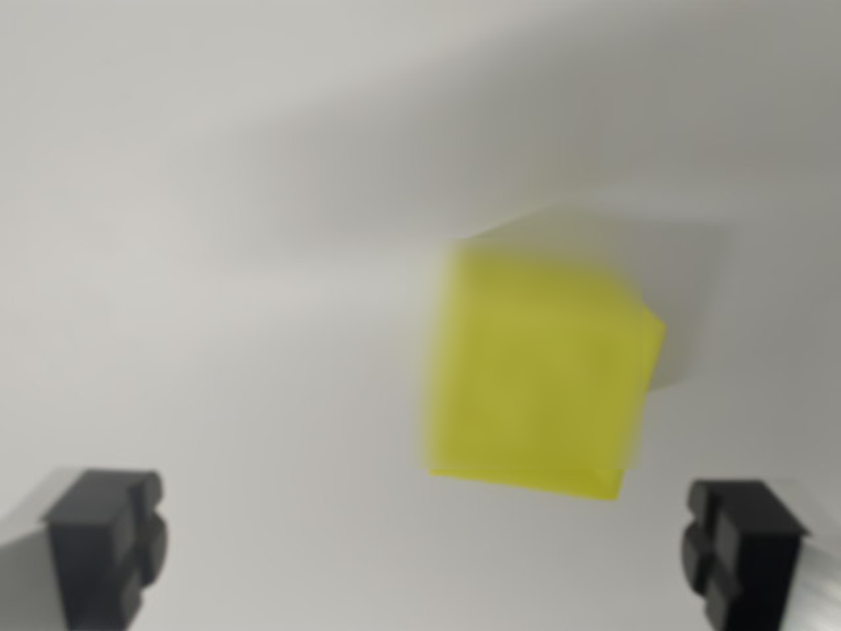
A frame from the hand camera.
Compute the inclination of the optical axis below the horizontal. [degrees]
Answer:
about 73°
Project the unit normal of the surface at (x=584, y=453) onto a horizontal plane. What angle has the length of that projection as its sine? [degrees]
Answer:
about 6°
